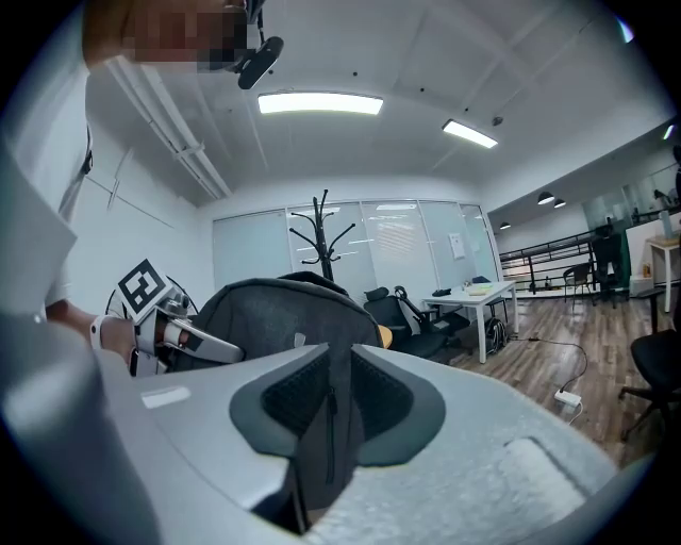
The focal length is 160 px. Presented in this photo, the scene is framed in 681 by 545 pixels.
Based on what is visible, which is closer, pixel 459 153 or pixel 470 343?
pixel 470 343

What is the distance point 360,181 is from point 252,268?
6.612 ft

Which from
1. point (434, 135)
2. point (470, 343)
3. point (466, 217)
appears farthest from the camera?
point (466, 217)

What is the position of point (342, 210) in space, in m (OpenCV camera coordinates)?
(0.014, -0.834, 2.221)

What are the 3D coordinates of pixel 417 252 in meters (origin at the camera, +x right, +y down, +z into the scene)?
(1.186, -0.244, 2.347)

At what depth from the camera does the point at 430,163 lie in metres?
2.615

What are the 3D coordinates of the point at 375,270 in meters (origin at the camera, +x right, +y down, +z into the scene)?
(0.467, 0.032, 2.176)

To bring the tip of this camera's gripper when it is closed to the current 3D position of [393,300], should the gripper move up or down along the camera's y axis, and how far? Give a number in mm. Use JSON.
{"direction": "down", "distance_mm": 358}

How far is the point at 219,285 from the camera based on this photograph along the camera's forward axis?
1.799 m

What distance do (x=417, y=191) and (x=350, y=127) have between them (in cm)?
153.3

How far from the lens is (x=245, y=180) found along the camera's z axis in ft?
6.506

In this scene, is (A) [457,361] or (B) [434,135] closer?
(A) [457,361]

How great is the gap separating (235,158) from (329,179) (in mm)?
1476

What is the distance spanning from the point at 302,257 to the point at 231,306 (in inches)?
74.65

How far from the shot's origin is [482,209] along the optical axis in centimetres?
289.6

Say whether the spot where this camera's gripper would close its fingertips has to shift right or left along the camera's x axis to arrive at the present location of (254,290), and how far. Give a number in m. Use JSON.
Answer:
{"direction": "left", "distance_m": 0.110}

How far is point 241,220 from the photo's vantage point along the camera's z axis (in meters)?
1.947

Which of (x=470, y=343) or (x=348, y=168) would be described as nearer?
(x=470, y=343)

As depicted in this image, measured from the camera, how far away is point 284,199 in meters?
2.072

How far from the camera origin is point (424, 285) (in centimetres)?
228.8

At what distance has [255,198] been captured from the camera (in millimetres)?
1998

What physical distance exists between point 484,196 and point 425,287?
294.6 cm

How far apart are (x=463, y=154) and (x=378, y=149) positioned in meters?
1.680

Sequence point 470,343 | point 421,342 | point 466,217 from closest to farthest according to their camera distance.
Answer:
1. point 421,342
2. point 470,343
3. point 466,217

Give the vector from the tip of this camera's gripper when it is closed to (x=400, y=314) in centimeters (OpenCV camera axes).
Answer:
(73.8, 51.3, 176.3)

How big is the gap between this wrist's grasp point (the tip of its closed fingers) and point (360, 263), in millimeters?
2071

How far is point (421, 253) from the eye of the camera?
236.1cm
